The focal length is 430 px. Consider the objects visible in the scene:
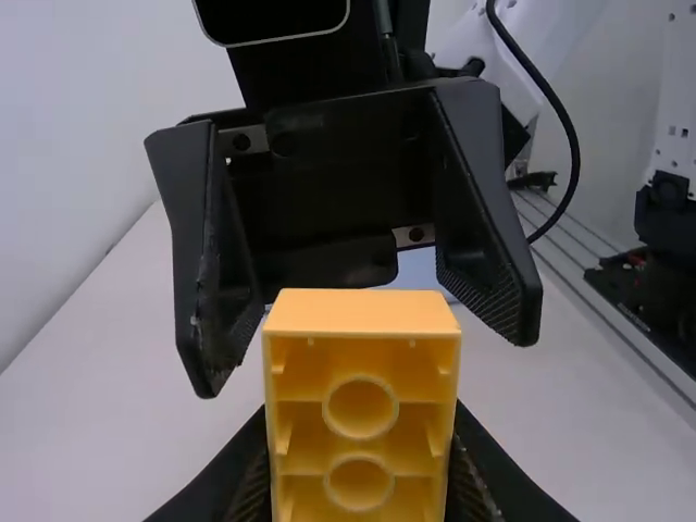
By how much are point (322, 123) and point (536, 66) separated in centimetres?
18.6

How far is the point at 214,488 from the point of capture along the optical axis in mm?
57

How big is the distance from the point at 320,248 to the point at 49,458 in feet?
1.19

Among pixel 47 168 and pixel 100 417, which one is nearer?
pixel 100 417

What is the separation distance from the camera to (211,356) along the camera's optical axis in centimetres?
8.2

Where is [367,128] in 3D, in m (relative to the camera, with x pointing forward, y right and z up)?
(0.134, 0.003, 0.043)

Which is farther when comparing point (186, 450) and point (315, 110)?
point (186, 450)

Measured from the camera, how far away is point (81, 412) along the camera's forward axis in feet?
1.30

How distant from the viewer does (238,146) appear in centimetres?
14.0

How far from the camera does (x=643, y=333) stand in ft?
1.50

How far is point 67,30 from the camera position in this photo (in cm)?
62.4

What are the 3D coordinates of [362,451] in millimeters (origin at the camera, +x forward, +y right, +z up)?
(75, 1, -33)

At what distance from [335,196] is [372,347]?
85 millimetres

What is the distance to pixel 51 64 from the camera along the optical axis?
0.58 metres

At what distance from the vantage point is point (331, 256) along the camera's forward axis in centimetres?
15.1

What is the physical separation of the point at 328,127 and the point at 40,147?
0.60 metres
